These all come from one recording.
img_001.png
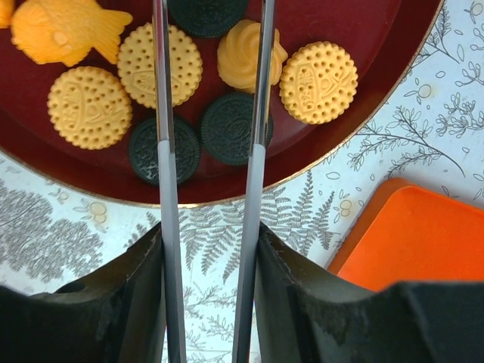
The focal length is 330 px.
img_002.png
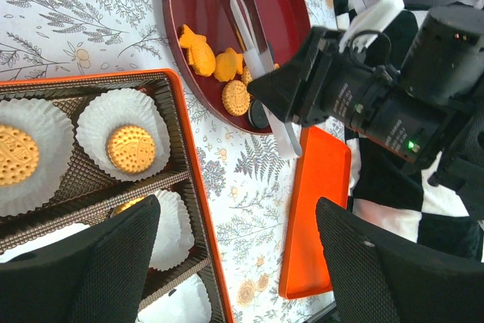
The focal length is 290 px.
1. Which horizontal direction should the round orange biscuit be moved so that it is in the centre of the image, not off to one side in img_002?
right
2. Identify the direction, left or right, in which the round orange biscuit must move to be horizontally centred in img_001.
right
